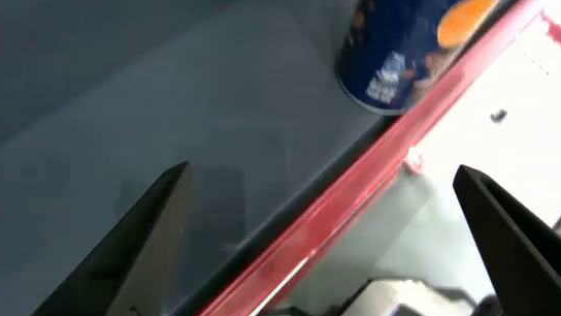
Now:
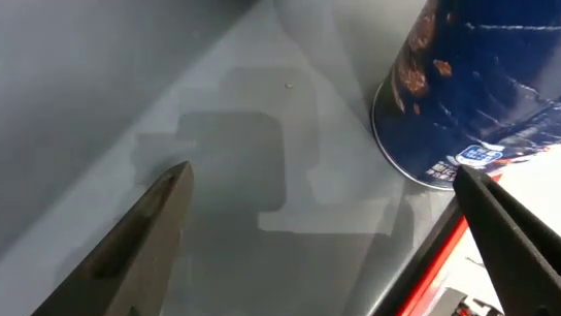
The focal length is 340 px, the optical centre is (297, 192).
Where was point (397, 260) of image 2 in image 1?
[348, 133]
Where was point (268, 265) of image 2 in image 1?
[261, 123]
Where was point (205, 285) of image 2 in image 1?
[215, 128]
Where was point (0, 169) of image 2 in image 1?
[79, 38]
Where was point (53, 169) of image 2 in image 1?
[117, 44]
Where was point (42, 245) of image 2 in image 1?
[102, 88]
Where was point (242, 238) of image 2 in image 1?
[245, 105]
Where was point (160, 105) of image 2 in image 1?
[199, 19]
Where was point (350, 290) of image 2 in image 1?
[314, 145]
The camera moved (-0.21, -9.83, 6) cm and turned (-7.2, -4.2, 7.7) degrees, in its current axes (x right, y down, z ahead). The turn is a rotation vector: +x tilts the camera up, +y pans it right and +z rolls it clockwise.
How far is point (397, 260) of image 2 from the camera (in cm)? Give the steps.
Match in image 1: (348, 133)
Lens distortion: small
Corrected for the turn = (348, 133) rotated by (7.2, 4.2, -7.7) degrees = (364, 78)
Shift in y = 78 - 260 = -182 px
Pixels from centre = 78 - 192 = -114 px
Depth = (focal length * move down - pixels from centre * move ahead) / shift = (340 * (-9.83) - (-114) * 6) / (-182) = (-3342.2 - (-684)) / (-182) = -2658.2 / (-182) = 14.6 cm
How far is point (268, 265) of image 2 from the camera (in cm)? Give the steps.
Match in image 1: (261, 123)
Lens distortion: small
Corrected for the turn = (261, 123) rotated by (7.2, 4.2, -7.7) degrees = (273, 82)
Shift in y = 82 - 265 = -183 px
Pixels from centre = 82 - 192 = -110 px
Depth = (focal length * move down - pixels from centre * move ahead) / shift = (340 * (-9.83) - (-110) * 6) / (-183) = (-3342.2 - (-660)) / (-183) = -2682.2 / (-183) = 14.7 cm
